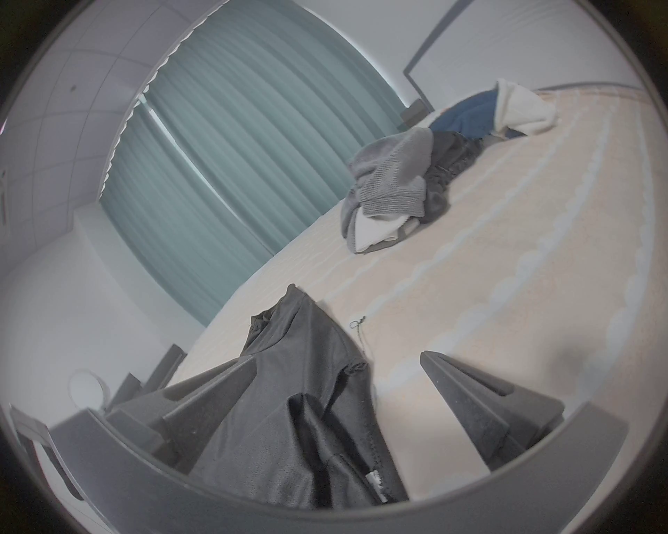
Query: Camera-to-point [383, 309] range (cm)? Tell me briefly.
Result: Estimated at 16.5cm.
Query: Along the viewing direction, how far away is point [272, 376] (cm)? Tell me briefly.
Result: Maybe 18.5cm.
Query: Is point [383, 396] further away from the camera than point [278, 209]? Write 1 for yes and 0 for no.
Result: 0
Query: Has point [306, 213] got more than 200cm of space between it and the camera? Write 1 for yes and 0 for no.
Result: 0
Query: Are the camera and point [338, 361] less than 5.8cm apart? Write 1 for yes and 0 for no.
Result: 0
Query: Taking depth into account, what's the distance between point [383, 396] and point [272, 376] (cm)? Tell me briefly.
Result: Around 14.1cm, point to point.
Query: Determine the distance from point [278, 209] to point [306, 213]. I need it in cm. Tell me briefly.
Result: Somewhere around 25.0cm.
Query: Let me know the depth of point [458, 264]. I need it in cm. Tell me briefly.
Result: About 13.9cm from the camera.
